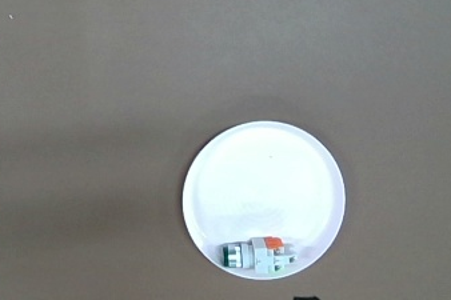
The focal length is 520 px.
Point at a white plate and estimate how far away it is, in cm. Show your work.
Location: (266, 179)
Edges: (183, 200), (344, 200)
Size in the image = 344 - 183 = 161 px
Physical size ≈ 18.4 cm
Distance from the camera = focal length * physical size / size in the image = 520 * 18.4 / 161 = 59.4 cm
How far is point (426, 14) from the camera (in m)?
0.579
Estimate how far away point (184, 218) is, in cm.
59.1
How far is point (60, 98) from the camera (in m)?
0.598
